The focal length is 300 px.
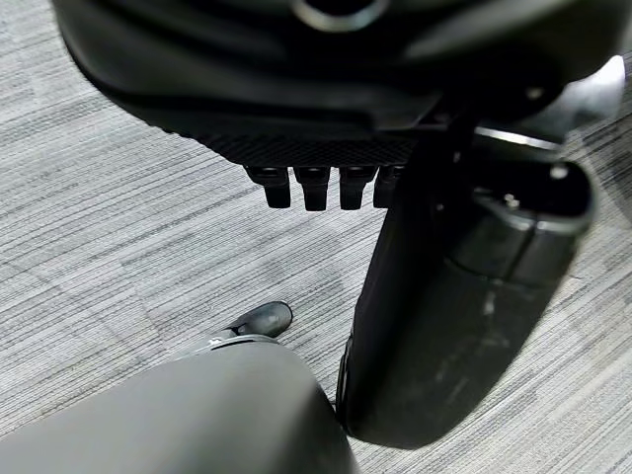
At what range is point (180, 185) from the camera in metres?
0.601

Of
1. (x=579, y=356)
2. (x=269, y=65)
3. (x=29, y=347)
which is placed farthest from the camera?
(x=579, y=356)

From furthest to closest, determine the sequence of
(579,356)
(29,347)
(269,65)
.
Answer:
(579,356)
(29,347)
(269,65)

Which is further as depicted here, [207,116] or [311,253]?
[311,253]

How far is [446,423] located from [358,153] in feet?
0.267

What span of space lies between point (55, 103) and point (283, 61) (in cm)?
79.1

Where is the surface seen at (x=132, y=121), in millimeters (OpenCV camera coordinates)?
(-398, -257, 604)

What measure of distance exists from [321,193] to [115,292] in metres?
0.554

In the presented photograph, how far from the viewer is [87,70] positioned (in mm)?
63

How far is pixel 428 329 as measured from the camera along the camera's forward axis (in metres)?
0.070

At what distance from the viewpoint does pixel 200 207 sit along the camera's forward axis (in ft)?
1.974

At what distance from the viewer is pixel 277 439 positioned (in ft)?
0.290

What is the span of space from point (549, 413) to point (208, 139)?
89.2 cm

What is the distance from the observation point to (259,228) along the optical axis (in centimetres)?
61.4

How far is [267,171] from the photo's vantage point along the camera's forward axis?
155 millimetres

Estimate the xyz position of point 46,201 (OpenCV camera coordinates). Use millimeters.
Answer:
(-535, -90, 563)

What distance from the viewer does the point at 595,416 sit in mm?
693

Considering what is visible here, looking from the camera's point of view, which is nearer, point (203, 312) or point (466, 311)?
point (466, 311)

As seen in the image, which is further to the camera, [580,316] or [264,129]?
[580,316]

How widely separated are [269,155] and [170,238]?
570mm

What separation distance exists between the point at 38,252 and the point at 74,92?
1.063ft

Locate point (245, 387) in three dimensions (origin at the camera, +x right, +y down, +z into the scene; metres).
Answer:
(-0.032, 0.052, 0.114)

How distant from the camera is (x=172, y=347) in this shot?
559 mm
